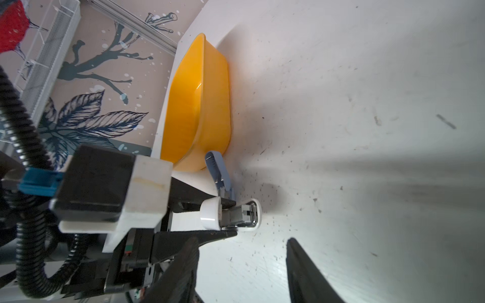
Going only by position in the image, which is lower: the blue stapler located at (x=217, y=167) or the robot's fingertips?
The robot's fingertips.
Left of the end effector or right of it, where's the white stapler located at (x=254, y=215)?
Right.
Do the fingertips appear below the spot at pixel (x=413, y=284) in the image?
No.
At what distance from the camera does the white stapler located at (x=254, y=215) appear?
16.3 cm.
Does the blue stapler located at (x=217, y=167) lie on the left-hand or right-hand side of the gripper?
Left.
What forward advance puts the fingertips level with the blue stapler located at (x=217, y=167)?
15.6 cm.
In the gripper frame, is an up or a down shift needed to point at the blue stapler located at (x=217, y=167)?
Down.
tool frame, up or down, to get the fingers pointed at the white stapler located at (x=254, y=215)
Down.
